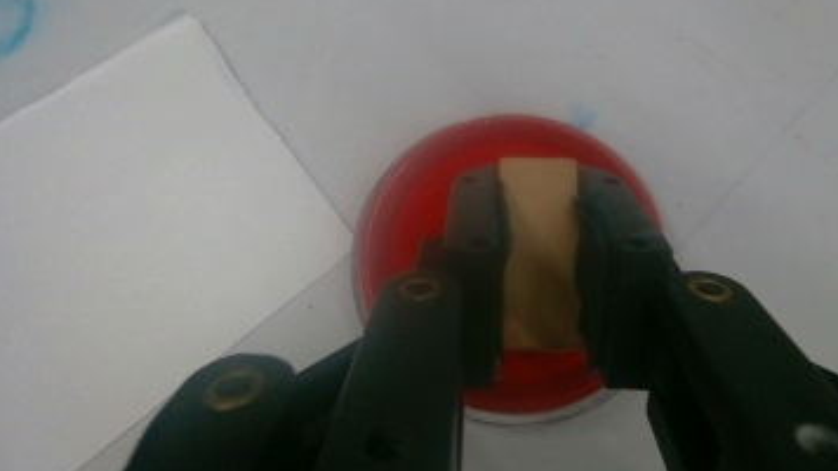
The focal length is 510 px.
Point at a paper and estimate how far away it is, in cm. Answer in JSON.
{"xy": [125, 255], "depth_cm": 13.9}
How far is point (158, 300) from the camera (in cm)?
13.4
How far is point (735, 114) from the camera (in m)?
0.160
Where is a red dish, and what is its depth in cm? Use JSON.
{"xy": [401, 224], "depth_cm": 13.0}
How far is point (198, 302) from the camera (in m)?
0.134
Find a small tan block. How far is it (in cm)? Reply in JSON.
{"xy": [537, 255], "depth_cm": 9.7}
